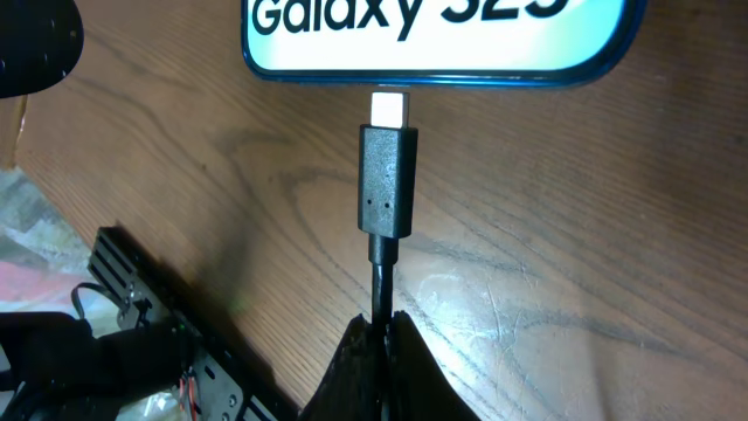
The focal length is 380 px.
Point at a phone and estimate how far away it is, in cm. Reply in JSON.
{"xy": [486, 42], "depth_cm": 5.8}
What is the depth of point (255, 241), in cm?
35.3
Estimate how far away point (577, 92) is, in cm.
22.2
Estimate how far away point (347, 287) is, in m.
0.300
